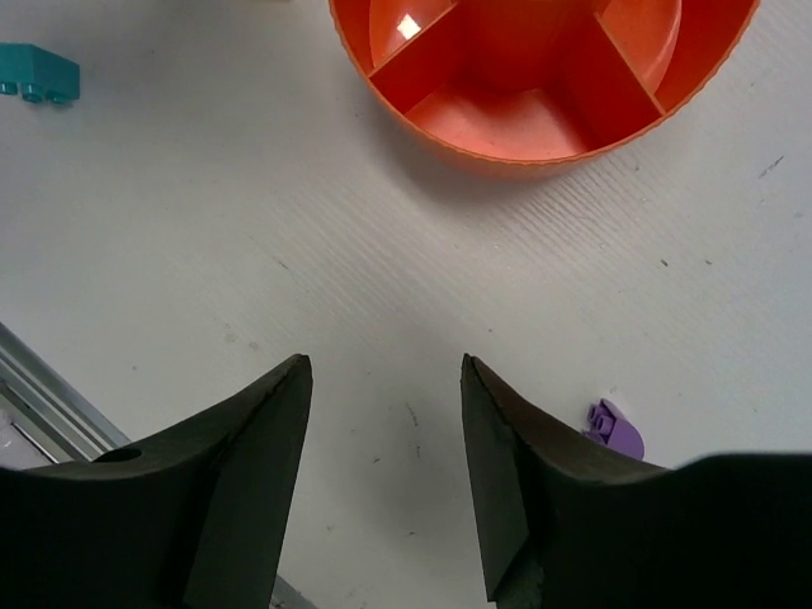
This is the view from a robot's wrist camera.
Operator: Would pulling the purple brick at (614, 428) to the right bring it closer to the centre of the photo?
Robot: no
Operator: If the gripper shifted slightly left, as seen from its camera, would its distance to the purple brick at (614, 428) become smaller or larger?
Robot: larger
Operator: Looking through the wrist camera, on which side of the gripper would you not find the teal brick at (38, 72): left or right?
Robot: right
